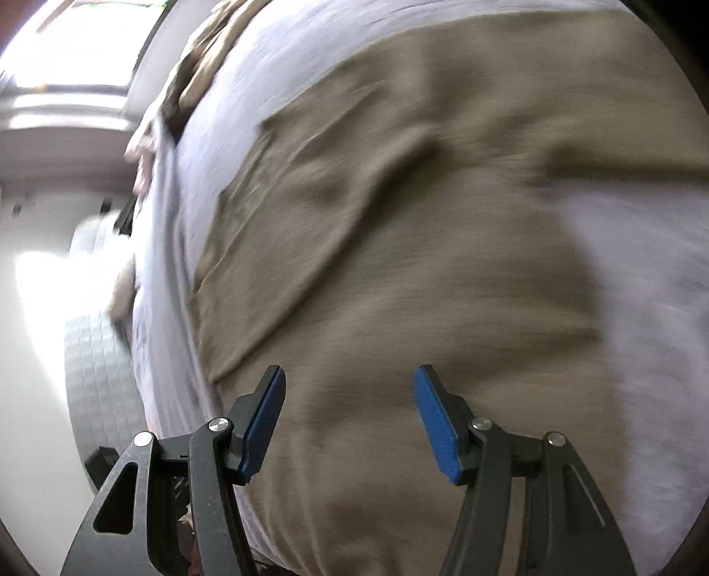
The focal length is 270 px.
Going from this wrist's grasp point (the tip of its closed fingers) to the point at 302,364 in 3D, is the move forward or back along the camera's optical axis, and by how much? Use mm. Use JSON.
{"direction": "forward", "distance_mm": 53}

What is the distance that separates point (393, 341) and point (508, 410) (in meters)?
0.066

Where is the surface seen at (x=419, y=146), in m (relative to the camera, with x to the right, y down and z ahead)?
(0.039, -0.084, 0.127)

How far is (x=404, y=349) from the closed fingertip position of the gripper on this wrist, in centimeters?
2.9

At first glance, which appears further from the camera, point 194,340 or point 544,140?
point 194,340

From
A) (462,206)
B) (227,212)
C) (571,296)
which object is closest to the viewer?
(571,296)

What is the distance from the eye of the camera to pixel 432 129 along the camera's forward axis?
0.122 metres

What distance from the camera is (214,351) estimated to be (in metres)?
0.292

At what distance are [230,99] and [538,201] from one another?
0.461 m

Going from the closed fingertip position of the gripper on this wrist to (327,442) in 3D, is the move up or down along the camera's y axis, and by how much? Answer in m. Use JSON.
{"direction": "down", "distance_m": 0.056}

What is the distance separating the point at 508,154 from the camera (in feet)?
0.320

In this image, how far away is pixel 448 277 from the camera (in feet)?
0.389

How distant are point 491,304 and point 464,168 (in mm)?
67

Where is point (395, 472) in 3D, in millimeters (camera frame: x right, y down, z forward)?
(26, 93, 126)

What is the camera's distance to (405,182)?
0.442 ft

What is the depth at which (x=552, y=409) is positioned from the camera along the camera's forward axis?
0.274 feet

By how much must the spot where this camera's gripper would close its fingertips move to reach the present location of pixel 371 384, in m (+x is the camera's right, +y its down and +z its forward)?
(0.011, 0.008, 0.012)

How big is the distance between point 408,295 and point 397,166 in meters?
0.072

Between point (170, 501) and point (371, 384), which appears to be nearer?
point (170, 501)

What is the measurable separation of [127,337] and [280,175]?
1.304 m

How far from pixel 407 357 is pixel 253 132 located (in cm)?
28.6

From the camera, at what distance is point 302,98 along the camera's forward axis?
18.6 cm

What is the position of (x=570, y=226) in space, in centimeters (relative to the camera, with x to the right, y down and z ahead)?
(9.2, -3.1, 8.2)

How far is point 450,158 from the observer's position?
0.117m

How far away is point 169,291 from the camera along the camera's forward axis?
41.4 centimetres

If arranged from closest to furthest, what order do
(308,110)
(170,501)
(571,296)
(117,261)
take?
(170,501) < (571,296) < (308,110) < (117,261)

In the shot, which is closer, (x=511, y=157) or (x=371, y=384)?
(x=511, y=157)
